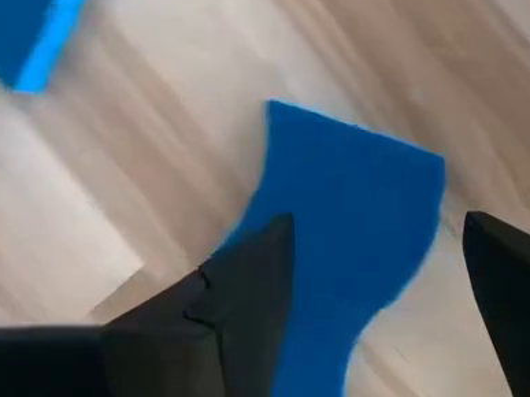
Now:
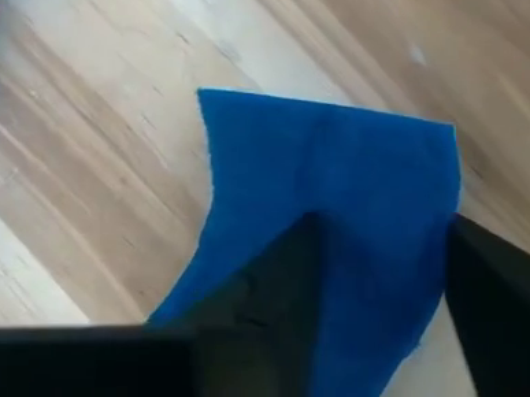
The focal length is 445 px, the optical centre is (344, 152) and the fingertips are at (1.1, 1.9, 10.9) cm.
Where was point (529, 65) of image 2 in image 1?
[490, 114]
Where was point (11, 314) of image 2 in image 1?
[80, 255]
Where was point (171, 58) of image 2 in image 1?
[229, 68]
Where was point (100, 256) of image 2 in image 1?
[159, 219]
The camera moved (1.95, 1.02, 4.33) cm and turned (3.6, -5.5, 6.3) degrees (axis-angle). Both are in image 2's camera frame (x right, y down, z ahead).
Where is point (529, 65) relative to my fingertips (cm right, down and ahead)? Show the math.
In image 1: (490, 114)
Lens distortion: small
With the camera's turn undone = (490, 114) rotated by (-3.6, 5.5, -6.3) degrees = (534, 122)
Disparity in y = 122 - 65 = 57 px
Pixels from centre = 122 - 152 = -30 px
Depth = (focal length * move down - pixels from centre * move ahead) / disparity = (445 * 1.02 - (-30) * 4.33) / 57 = (453.9 - (-129.9)) / 57 = 583.8 / 57 = 10.2 cm
Right of the camera = (x - centre x) * depth / focal length = (529 - 344) * 10.2 / 445 = 4.2 cm
Down from the camera = (y - centre y) * depth / focal length = (65 - 152) * 10.2 / 445 = -2.0 cm
From the fingertips = (right, down, depth) - fingertips = (4.2, -2.0, 10.2) - (1.1, 1.9, 10.9) = (3.1, -3.9, -0.7) cm
Between the fingers? no
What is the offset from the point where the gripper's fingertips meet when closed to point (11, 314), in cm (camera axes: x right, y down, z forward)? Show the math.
In image 1: (80, 255)
Lens distortion: small
With the camera's turn undone = (80, 255) rotated by (-3.6, 5.5, -6.3) degrees = (144, 304)
Disparity in x = 144 - 11 = 133 px
Pixels from centre = 144 - 344 = -200 px
Depth = (focal length * move right - pixels from centre * move ahead) / disparity = (445 * 1.95 - (-200) * 4.33) / 133 = (867.75 - (-866)) / 133 = 1733.75 / 133 = 13.0 cm
Right of the camera: about -9.9 cm
Down from the camera: about 4.8 cm
From the fingertips = (right, down, depth) - fingertips = (-9.9, 4.8, 13.0) - (1.1, 1.9, 10.9) = (-11.0, 2.9, 2.1) cm
Between the fingers? no
